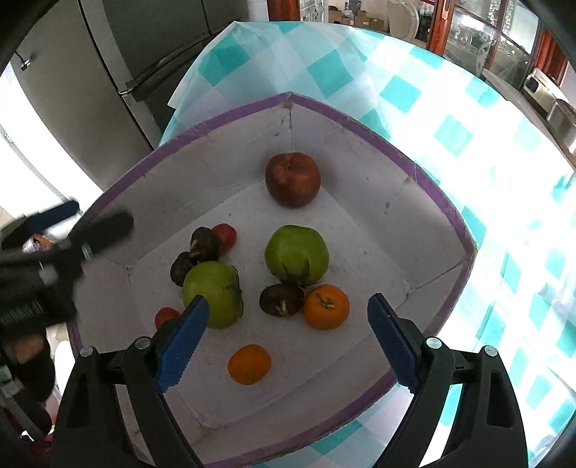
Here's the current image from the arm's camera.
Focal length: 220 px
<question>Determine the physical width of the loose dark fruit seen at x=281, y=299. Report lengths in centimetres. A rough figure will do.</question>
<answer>4</answer>
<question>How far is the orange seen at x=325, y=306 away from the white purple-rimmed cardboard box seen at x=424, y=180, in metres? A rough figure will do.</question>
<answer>0.14</answer>
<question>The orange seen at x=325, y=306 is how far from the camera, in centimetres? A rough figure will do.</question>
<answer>18</answer>
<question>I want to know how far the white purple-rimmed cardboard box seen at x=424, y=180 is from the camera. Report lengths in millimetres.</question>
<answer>150</answer>
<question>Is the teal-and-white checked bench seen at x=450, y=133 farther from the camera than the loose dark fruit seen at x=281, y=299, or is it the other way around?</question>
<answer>teal-and-white checked bench</answer>
